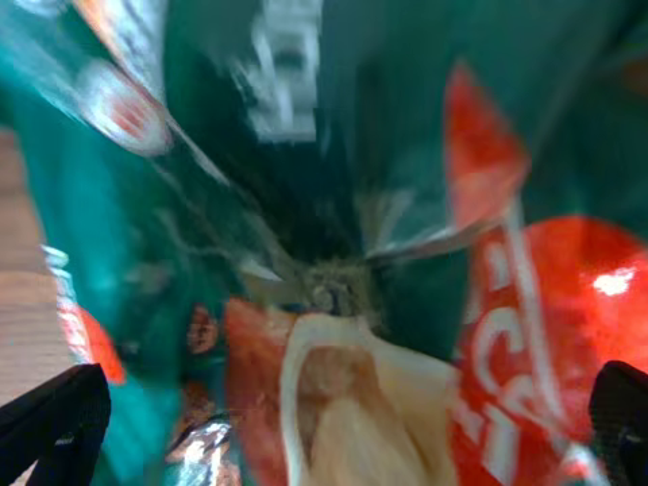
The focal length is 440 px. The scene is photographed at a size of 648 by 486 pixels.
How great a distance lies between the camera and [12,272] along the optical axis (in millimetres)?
187

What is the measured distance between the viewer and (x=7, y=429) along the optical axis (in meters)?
0.067

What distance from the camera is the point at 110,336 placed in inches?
4.34

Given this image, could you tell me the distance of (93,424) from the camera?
8.4 centimetres

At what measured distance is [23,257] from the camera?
0.184 meters

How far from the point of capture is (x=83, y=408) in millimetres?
82

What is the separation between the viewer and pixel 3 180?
0.578ft

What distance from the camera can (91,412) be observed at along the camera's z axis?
0.274 feet

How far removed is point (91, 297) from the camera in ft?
0.357
